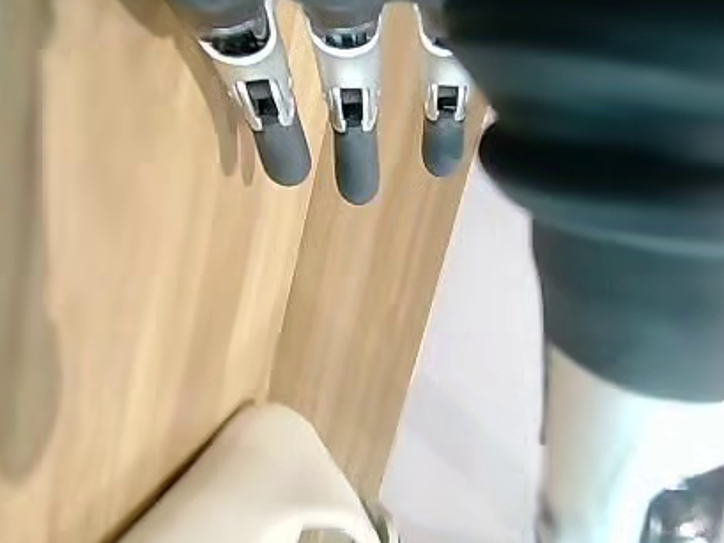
What's the extra depth of pixel 130,94 beyond pixel 673,223? Give it in centimetres. Reply in plain English. by 4.6 cm
What distance is pixel 593,352 from the camera at? Give it in centimetres. Reply in plain English. 5.3 cm, roughly.
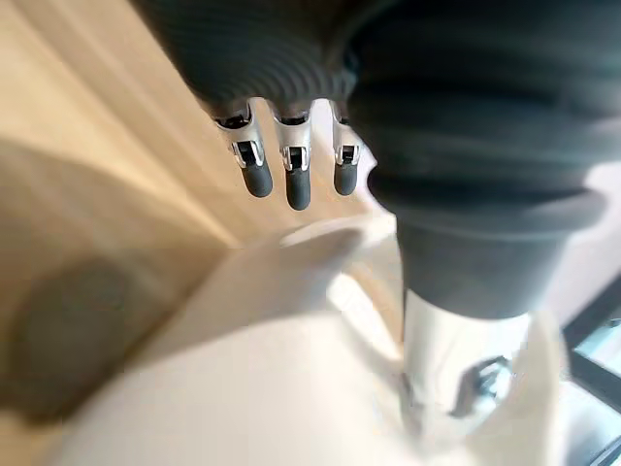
What's the extra depth of pixel 52,276 beyond the slipper at 263,378? Give it in centimetres. Reply in plain English. by 3.6 cm
What distance is pixel 121,403 from the camera at? Give it in centimetres. Reply in plain English. 12.1 cm, roughly.
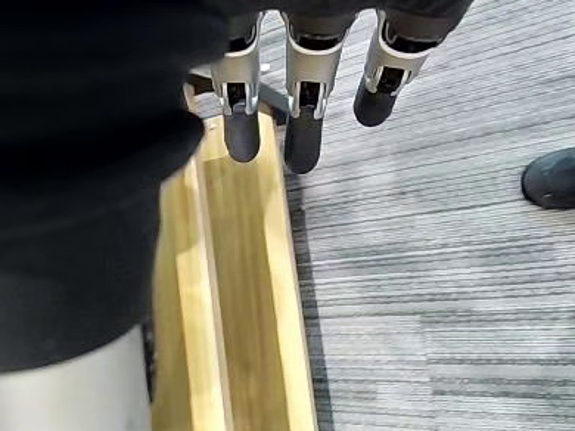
What's the extra depth of pixel 527,191 beyond pixel 196,287? Give it in centimetres. Reply in plain English. by 11.3 cm
What distance is the floor at 475,180 from the camera at? Give it in centimetres. Reply in plain English. 53.3 cm, roughly.
